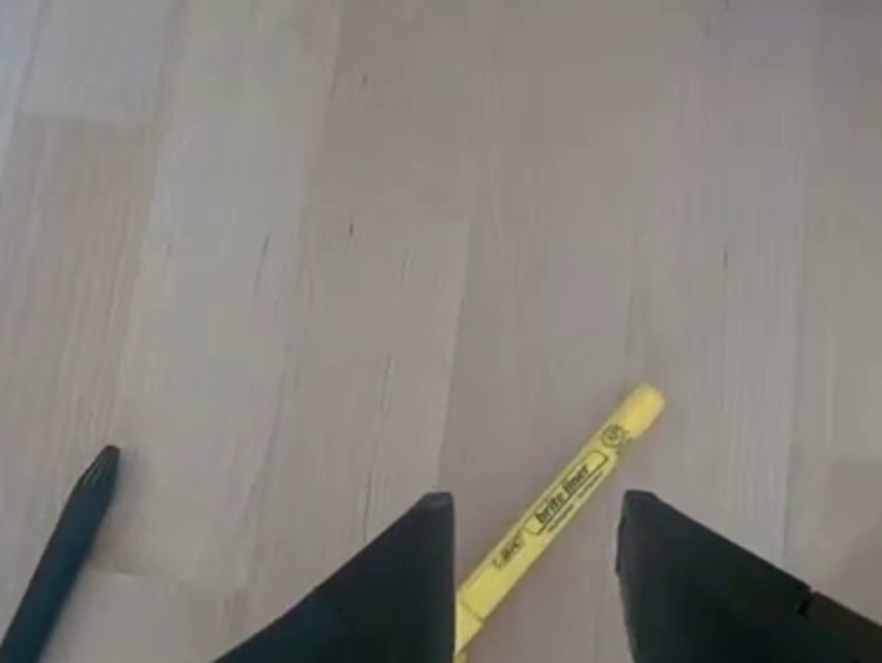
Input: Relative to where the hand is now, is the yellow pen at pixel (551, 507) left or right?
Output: right
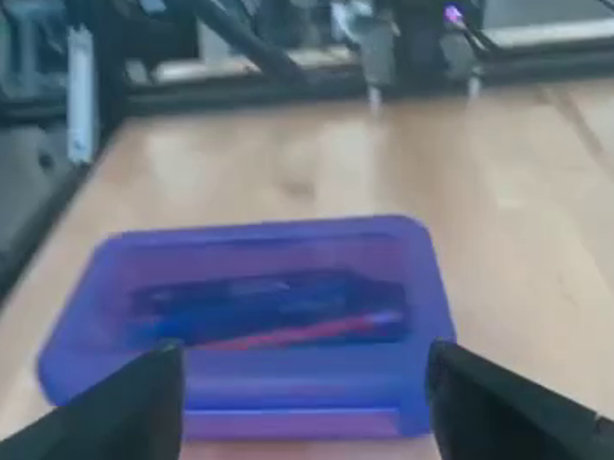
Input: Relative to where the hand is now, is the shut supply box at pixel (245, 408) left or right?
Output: left
